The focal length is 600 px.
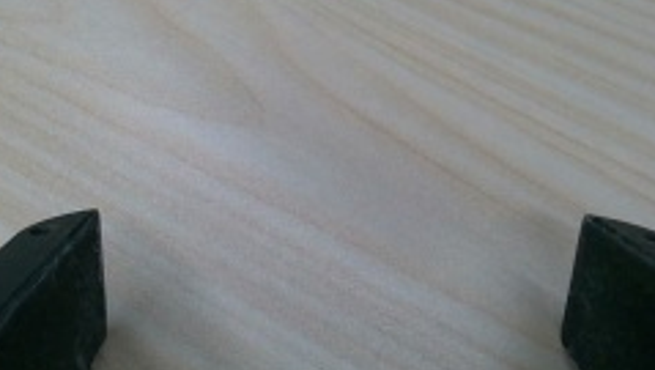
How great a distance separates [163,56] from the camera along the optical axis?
132 millimetres

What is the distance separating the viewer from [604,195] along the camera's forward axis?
12.2 centimetres

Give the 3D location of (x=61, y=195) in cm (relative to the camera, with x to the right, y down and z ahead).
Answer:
(-5.2, 0.2, 11.2)

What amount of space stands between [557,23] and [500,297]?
0.236 ft

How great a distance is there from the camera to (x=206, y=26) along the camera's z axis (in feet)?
0.450

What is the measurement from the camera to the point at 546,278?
4.40 inches

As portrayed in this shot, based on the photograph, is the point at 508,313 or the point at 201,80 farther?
the point at 201,80

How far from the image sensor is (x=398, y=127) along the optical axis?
0.415 feet

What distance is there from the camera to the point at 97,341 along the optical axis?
96mm

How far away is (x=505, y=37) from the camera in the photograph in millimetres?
142

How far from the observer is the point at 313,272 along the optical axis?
0.355 ft

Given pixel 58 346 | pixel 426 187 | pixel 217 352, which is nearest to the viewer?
pixel 58 346

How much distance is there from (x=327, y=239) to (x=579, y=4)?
3.49 inches

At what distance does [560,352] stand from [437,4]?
0.084m

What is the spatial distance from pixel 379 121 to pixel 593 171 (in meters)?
0.044

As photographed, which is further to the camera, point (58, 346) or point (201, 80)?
point (201, 80)

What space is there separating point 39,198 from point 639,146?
122mm

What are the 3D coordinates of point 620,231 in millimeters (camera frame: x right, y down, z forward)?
(39, 6, 82)

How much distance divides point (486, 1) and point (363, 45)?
0.034 m

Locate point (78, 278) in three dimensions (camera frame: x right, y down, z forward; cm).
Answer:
(-3.1, 1.2, 7.2)

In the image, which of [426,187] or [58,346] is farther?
[426,187]

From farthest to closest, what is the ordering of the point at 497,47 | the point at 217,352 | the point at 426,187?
1. the point at 497,47
2. the point at 426,187
3. the point at 217,352

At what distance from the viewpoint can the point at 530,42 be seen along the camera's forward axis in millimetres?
141
